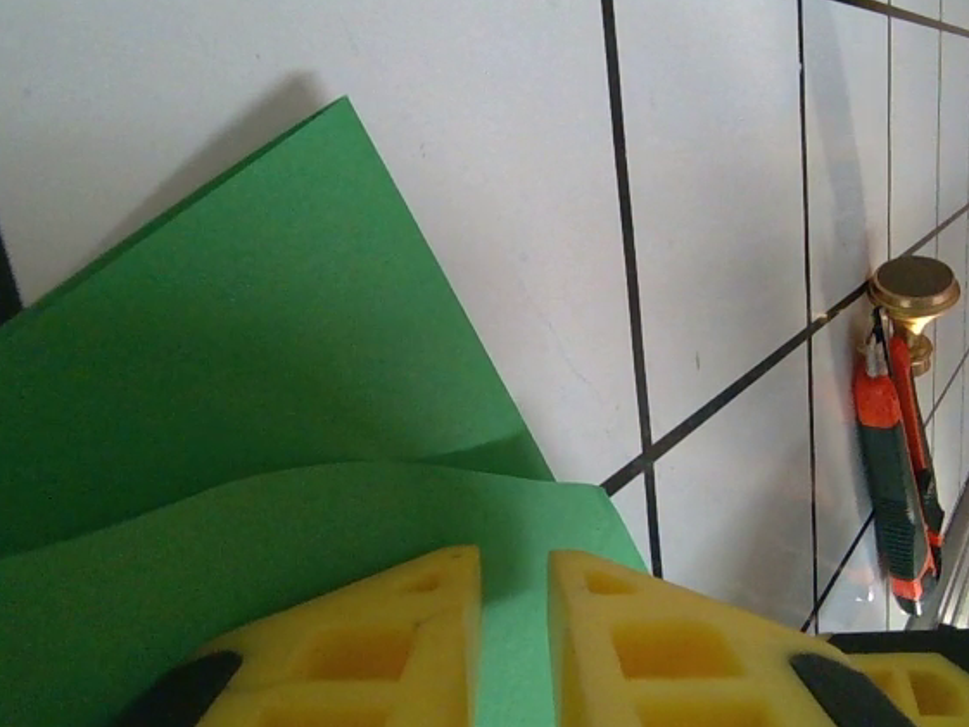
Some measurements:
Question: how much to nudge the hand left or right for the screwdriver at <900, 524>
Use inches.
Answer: 6.4 to the right

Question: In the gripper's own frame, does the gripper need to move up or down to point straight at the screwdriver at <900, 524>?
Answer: down

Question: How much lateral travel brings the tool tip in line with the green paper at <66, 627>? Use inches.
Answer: 1.5 to the left

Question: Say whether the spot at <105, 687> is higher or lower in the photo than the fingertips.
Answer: Lower

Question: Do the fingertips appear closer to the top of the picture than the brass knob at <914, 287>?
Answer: No

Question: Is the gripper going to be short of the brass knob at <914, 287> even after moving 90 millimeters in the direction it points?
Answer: Yes

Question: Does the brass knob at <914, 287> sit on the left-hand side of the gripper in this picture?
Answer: No

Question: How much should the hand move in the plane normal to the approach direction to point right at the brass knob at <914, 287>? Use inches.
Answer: 5.8 to the right / 0.8 down

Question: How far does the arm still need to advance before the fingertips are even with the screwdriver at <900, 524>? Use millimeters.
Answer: 147

